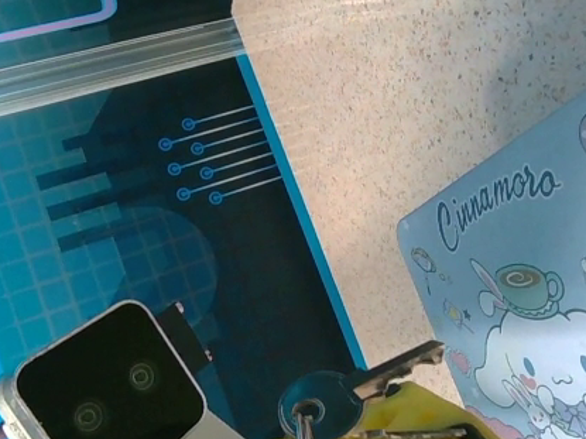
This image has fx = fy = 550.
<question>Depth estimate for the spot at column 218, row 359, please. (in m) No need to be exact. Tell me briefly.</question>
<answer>0.71 metres, roughly.</answer>
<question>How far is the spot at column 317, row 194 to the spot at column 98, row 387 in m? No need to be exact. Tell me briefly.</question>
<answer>~0.50 metres</answer>
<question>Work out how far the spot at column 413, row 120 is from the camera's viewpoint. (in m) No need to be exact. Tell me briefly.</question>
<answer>0.40 metres.</answer>
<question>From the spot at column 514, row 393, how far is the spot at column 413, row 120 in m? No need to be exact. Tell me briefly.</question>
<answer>Just about 0.22 metres.</answer>
